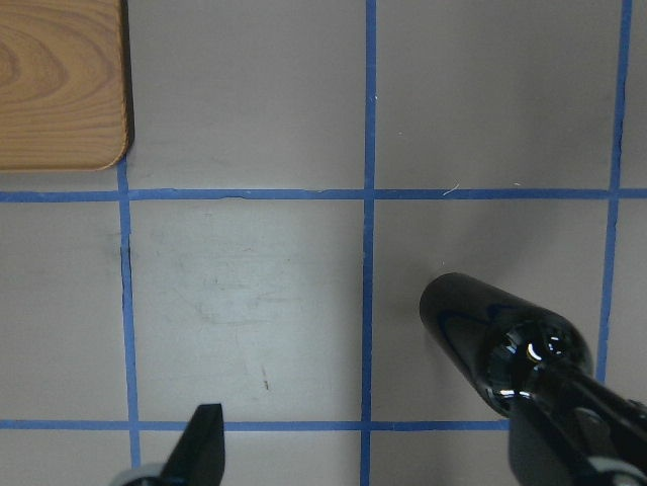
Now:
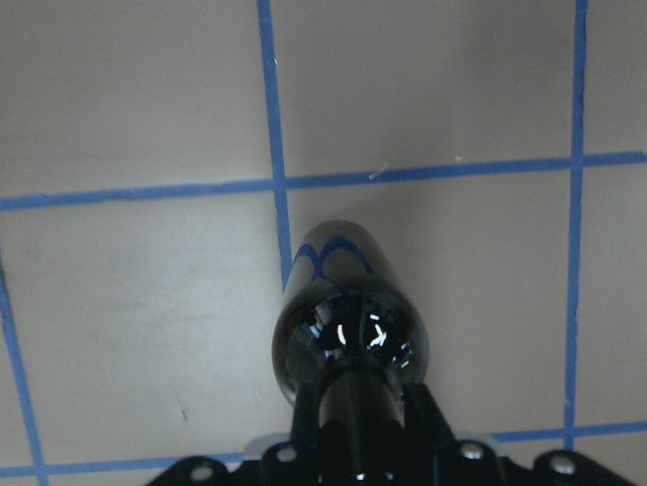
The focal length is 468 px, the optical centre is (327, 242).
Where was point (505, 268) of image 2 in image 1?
[551, 278]
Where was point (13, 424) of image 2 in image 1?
[118, 385]
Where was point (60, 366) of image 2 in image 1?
[167, 335]
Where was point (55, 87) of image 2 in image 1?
[195, 103]
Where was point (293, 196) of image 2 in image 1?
[379, 205]
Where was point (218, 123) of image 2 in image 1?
[324, 141]
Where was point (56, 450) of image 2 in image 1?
[149, 408]
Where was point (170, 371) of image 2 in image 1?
[260, 346]
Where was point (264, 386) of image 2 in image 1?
[339, 365]
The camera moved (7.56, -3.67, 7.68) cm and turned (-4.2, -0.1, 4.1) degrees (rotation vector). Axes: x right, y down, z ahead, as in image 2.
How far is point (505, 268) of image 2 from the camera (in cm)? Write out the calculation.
Match in image 1: (551, 278)
Lens distortion: small
Corrected for the turn = (551, 278) rotated by (4.2, 0.1, -4.1) degrees = (552, 228)
Disparity in x = 552 - 505 = 47 px
Pixels from centre = 552 - 327 = 225 px
Depth = (focal length · move right - pixels from centre · move ahead) / disparity = (468 · 7.56 - 225 · 7.68) / 47 = (3538.08 - 1728) / 47 = 1810.08 / 47 = 38.5 cm
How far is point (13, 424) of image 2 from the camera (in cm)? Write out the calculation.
Match in image 1: (118, 385)
Lens distortion: small
Corrected for the turn = (118, 385) rotated by (4.2, 0.1, -4.1) degrees = (133, 362)
Disparity in x = 133 - 13 = 120 px
Pixels from centre = 133 - 327 = -194 px
Depth = (focal length · move right - pixels from centre · move ahead) / disparity = (468 · 7.56 - (-194) · 7.68) / 120 = (3538.08 - (-1489.92)) / 120 = 5028 / 120 = 41.9 cm
